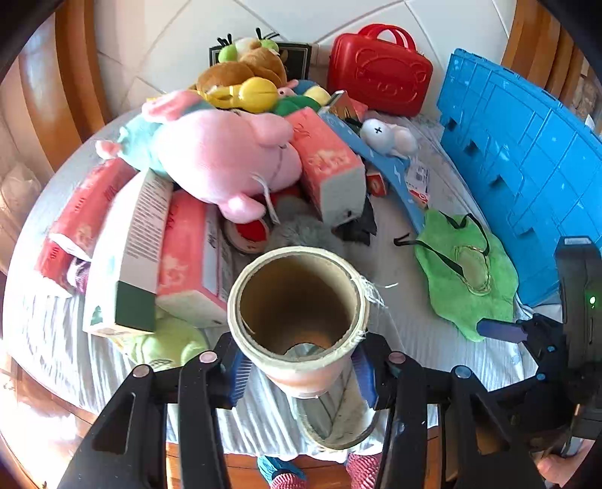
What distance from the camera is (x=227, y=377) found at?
6.9 cm

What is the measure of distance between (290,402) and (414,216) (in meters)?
0.287

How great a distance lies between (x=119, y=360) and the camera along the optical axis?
0.568 feet

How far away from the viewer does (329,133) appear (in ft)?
0.680

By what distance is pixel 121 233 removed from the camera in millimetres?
133

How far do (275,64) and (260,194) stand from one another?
1.202 feet

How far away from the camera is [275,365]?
0.063m

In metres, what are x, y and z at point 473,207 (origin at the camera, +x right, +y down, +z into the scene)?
(0.344, -0.092, 0.355)

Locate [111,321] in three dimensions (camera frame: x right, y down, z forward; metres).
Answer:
(-0.114, 0.041, 0.102)

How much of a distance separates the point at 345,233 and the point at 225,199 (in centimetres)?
16.1

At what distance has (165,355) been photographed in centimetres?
13.9

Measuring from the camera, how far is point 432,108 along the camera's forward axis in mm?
625

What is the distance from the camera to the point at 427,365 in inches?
8.19

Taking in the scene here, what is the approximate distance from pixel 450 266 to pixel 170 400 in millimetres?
306

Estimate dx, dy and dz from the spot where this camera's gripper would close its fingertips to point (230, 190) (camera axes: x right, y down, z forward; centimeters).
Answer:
(-4.5, -7.7, 1.4)

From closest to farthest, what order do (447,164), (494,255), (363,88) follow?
1. (494,255)
2. (447,164)
3. (363,88)

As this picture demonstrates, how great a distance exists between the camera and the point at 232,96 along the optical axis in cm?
24.8

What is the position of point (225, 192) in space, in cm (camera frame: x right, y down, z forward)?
(-4.9, -4.1, 14.5)

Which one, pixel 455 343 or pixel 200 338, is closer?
pixel 200 338

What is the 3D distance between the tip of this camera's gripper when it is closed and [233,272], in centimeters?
12.0

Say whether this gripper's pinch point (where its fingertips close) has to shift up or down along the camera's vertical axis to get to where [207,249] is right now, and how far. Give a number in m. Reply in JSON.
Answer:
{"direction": "up", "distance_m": 0.038}

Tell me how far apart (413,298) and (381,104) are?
21.94 inches

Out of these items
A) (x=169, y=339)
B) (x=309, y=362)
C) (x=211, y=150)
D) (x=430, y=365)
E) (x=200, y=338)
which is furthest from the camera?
(x=430, y=365)

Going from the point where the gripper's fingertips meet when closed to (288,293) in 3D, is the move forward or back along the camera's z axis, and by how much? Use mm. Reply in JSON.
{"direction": "back", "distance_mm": 29}

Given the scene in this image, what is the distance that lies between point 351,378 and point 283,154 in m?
0.206
